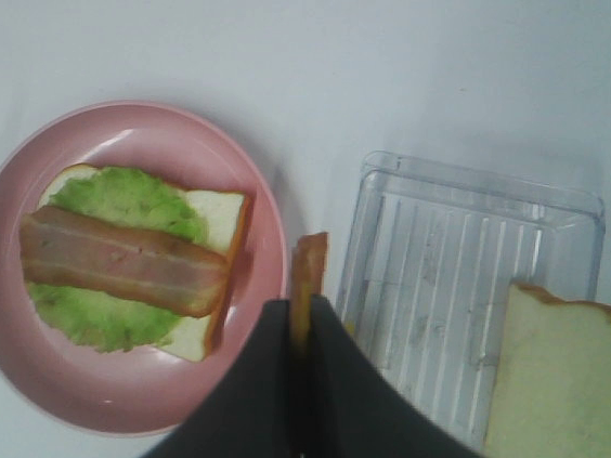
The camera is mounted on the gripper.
Find the depth of pixel 419,316. (in cm) Reply in plain English.
The camera is 34.3 centimetres from pixel 419,316.

Find the depth of pixel 492,142. (in cm) Reply in plain English.
The camera is 34.7 centimetres from pixel 492,142.

Find the depth of pixel 258,222. (in cm) Reply in plain English.
The camera is 34.1 centimetres from pixel 258,222.

Find the depth of pixel 62,248. (in cm) Reply in plain English.
The camera is 32.7 centimetres from pixel 62,248.

Find the depth of pixel 37,353. (in cm) Reply in plain English.
The camera is 34.5 centimetres from pixel 37,353.

Find the depth of pixel 494,108. (in cm) Reply in plain English.
The camera is 34.8 centimetres from pixel 494,108.

Please compute the straight-line distance between pixel 492,142 and pixel 494,108. (in cm) Reply in plain English.
~2.2 centimetres

Pixel 273,326 is how far from the camera in cm? Reply in plain English.
Maybe 10.3 centimetres.

